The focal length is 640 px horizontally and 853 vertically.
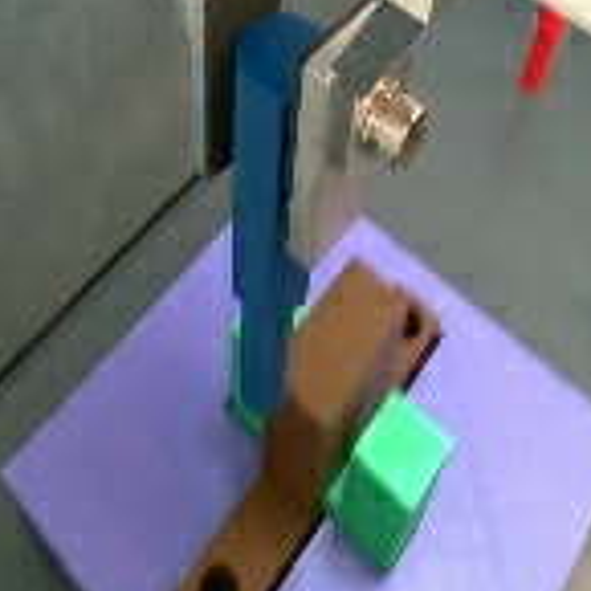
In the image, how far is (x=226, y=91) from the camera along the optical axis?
0.149m

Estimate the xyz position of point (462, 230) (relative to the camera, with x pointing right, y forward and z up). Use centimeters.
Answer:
(12.1, 48.1, 3.6)

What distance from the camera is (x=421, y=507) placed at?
28.9cm

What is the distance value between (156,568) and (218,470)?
4.7 centimetres

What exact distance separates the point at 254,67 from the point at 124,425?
0.725 ft

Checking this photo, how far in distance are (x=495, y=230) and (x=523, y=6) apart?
0.228m

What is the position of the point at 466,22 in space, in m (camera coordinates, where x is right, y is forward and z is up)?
(0.155, 0.604, 0.188)

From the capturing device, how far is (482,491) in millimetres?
324

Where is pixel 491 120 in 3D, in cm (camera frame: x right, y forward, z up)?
(15.8, 54.1, 10.7)

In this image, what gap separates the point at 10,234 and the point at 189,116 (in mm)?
150

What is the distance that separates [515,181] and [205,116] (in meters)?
0.408

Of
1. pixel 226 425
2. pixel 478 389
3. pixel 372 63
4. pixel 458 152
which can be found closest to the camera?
pixel 372 63

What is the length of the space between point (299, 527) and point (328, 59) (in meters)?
0.211

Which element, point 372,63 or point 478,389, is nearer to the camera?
point 372,63

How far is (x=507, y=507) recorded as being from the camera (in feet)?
1.054

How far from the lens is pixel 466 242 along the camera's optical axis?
0.475m

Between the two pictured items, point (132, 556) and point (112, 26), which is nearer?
point (132, 556)

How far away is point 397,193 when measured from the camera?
1.621 ft

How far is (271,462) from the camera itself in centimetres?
29.5

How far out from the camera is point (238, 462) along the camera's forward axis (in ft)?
1.050

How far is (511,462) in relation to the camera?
1.093 ft

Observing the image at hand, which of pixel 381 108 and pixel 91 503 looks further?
pixel 91 503

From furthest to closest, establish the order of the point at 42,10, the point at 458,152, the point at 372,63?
the point at 458,152 → the point at 42,10 → the point at 372,63
